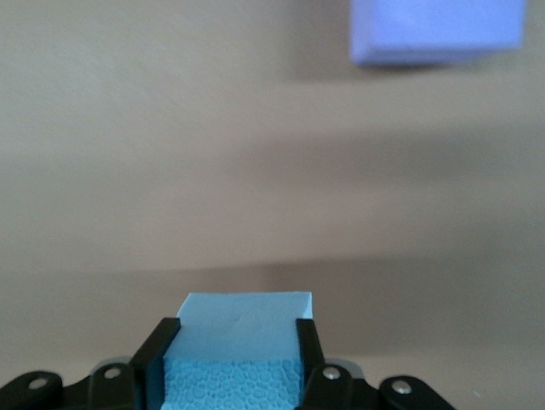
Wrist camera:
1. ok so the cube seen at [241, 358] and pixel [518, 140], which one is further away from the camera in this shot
pixel [518, 140]
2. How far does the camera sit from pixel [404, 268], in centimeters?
24.4
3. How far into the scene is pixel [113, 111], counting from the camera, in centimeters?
22.6
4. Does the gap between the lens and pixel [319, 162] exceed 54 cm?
No.
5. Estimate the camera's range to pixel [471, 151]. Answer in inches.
8.9
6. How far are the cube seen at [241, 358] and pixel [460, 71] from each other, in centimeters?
18.8
